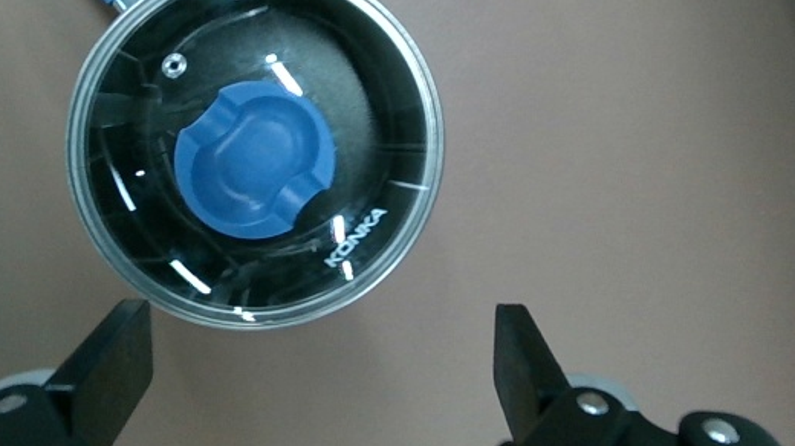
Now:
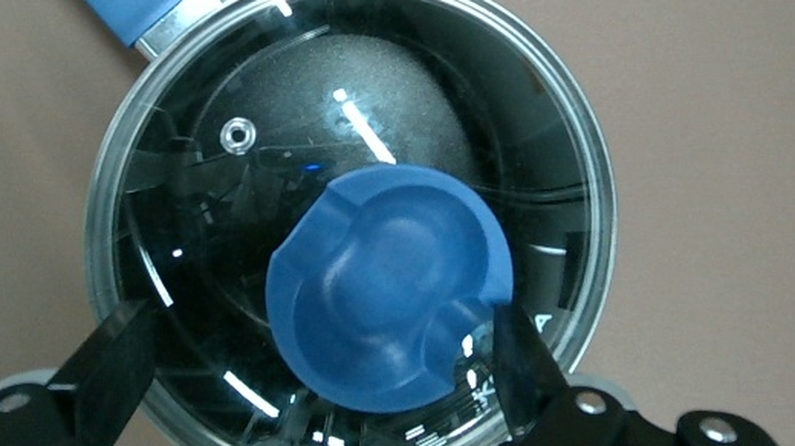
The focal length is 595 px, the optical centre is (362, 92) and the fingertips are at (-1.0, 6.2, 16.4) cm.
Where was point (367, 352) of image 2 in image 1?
[240, 204]
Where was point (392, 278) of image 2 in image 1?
[259, 157]
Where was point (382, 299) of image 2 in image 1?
[252, 170]
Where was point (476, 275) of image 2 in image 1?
[311, 160]
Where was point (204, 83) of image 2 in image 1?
[166, 40]
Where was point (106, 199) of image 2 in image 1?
[80, 116]
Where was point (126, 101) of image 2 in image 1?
[99, 42]
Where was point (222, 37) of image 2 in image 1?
[171, 2]
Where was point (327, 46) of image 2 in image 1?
[263, 21]
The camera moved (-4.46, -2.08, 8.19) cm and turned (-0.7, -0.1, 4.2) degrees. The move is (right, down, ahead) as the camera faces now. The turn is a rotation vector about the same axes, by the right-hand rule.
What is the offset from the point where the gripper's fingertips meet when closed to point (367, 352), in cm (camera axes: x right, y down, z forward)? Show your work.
In image 1: (240, 204)
Lens distortion: small
Without the rotation = (240, 204) rotated by (0.7, 0.1, -4.2) degrees = (250, 205)
Parallax in y = 205 - 352 = -147 px
Pixels from centre = 205 - 92 = 113 px
Depth = (focal length × move down - pixels from centre × move ahead) / parallax = (595 × (-2.08) - 113 × 8.19) / (-147) = (-1237.6 - 925.47) / (-147) = -2163.07 / (-147) = 14.7 cm
Right of the camera = (x - centre x) × depth / focal length = (367 - 362) × 14.7 / 595 = 0.1 cm
Down from the camera = (y - centre y) × depth / focal length = (352 - 92) × 14.7 / 595 = 6.4 cm
From the fingertips = (right, down, depth) - fingertips = (0.1, 6.4, 14.7) - (-1.0, 6.2, 16.4) = (1.1, 0.2, -1.7) cm
Between the fingers? yes
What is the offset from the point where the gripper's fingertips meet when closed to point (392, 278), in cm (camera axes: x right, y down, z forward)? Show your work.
In image 1: (259, 157)
Lens distortion: small
Without the rotation = (259, 157) rotated by (0.7, 0.1, -4.2) degrees = (265, 157)
Parallax in x = 265 - 392 = -127 px
Pixels from centre = 265 - 362 = -97 px
Depth = (focal length × move right - pixels from centre × move ahead) / parallax = (595 × (-4.46) - (-97) × 8.19) / (-127) = (-2653.7 - (-794.43)) / (-127) = -1859.27 / (-127) = 14.6 cm
Right of the camera = (x - centre x) × depth / focal length = (392 - 362) × 14.6 / 595 = 0.7 cm
Down from the camera = (y - centre y) × depth / focal length = (278 - 92) × 14.6 / 595 = 4.6 cm
From the fingertips = (right, down, depth) - fingertips = (0.7, 4.6, 14.6) - (-1.0, 6.2, 16.4) = (1.7, -1.6, -1.8) cm
Between the fingers? maybe
